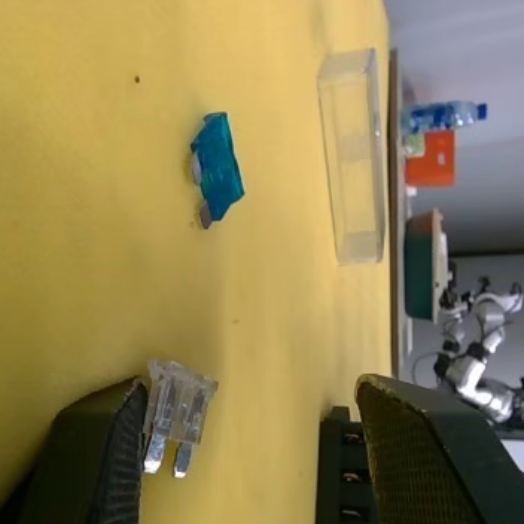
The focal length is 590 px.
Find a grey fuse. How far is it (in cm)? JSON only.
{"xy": [179, 413], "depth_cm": 10.5}
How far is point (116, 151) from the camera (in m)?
0.091
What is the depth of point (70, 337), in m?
0.080
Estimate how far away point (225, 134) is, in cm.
11.8
